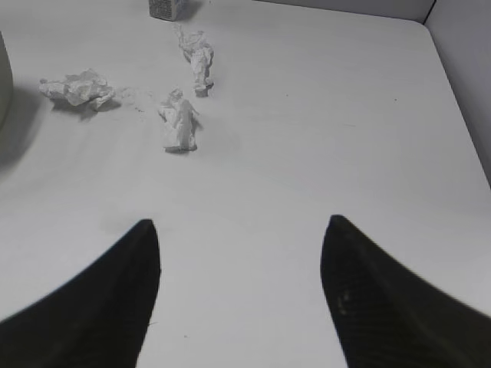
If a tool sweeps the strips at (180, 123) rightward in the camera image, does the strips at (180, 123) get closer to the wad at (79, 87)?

no

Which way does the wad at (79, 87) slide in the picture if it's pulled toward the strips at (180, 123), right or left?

right

